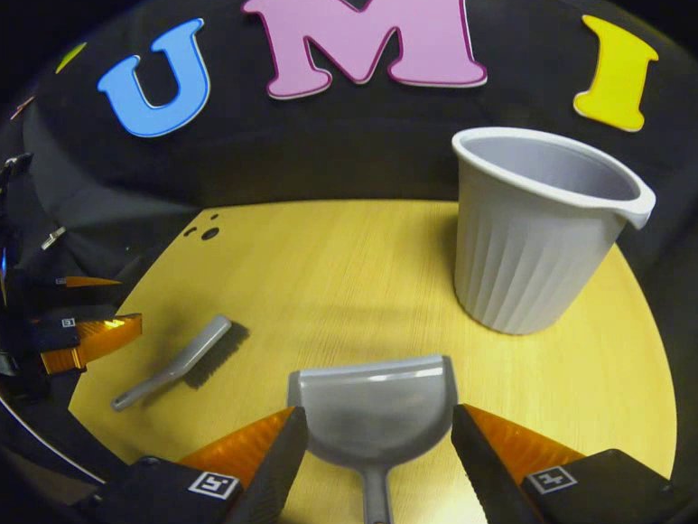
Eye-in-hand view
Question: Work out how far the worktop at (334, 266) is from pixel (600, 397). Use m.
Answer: 0.49 metres.

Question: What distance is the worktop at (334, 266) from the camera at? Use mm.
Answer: 514 millimetres.

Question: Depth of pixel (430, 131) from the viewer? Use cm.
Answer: 44 centimetres.

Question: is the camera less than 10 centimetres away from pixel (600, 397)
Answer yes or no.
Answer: No.

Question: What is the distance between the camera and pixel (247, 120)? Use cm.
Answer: 46 centimetres.

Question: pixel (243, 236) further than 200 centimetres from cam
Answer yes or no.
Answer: No.

